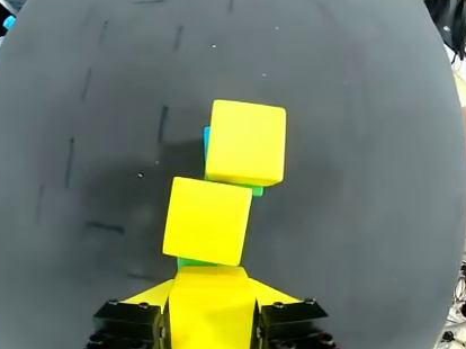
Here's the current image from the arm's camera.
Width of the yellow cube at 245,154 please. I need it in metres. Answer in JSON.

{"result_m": 0.029}

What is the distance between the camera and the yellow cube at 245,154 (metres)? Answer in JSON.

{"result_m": 0.089}

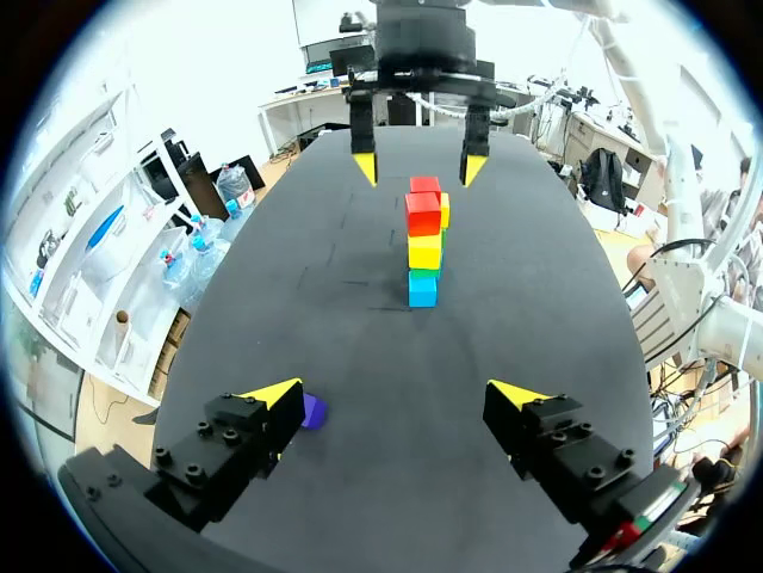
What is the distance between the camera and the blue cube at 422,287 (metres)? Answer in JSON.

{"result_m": 0.272}

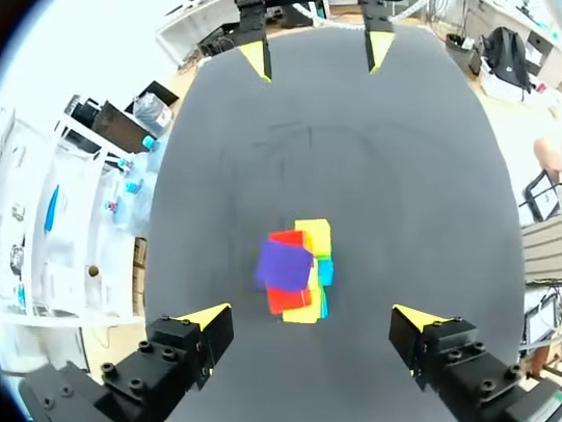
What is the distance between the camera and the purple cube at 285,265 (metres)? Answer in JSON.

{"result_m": 0.139}

